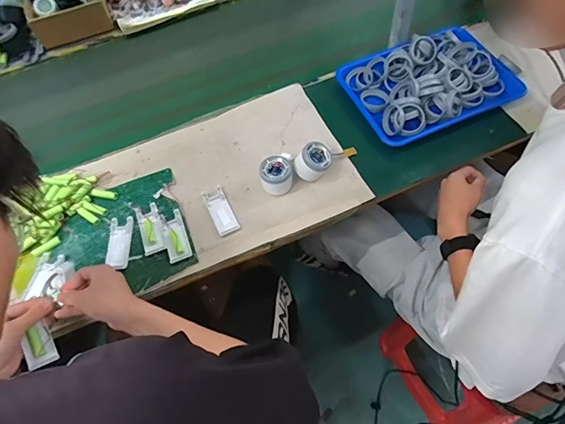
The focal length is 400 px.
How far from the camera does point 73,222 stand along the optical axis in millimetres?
770

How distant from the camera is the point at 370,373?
1.307 metres

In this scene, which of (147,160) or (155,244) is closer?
(155,244)

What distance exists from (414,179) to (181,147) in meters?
0.491

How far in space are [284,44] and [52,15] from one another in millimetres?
629

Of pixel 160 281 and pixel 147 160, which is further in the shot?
pixel 147 160

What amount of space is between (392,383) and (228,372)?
3.594ft

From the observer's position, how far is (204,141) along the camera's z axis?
2.818 ft

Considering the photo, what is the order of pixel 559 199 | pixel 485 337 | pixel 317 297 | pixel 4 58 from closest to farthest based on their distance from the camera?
1. pixel 559 199
2. pixel 485 337
3. pixel 4 58
4. pixel 317 297

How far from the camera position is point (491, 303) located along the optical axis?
0.469 metres

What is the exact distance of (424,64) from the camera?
90.2 centimetres

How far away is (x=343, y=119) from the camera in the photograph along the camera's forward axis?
848 mm

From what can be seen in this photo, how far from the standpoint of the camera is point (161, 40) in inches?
42.82

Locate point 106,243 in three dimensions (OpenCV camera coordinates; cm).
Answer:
(-32.9, 5.8, 74.4)

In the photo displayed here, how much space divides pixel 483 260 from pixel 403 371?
846 millimetres

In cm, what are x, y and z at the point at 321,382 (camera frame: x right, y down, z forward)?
(12.7, 55.8, 130.8)

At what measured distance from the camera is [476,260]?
1.499 feet

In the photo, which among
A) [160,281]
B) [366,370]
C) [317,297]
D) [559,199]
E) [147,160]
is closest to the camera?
[559,199]

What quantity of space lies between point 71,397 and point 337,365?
1201mm

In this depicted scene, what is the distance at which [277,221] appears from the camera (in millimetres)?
737

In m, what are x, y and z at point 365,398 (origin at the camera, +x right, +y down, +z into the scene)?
(0.265, 0.591, 1.267)

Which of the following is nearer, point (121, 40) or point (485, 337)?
point (485, 337)

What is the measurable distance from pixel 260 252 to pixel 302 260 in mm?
798
